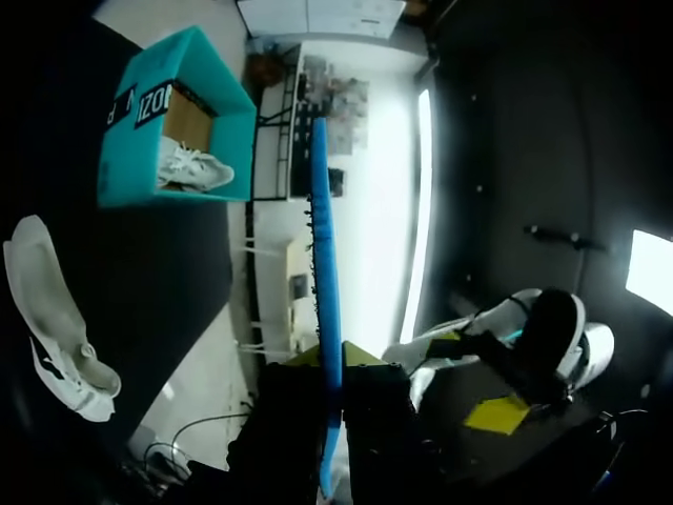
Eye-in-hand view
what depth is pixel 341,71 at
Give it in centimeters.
253.5

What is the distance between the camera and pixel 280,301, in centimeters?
321.6

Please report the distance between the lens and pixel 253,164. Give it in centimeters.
278.3

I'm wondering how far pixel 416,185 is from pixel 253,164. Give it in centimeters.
238.5

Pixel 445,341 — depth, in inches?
7.1

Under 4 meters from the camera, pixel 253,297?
yes

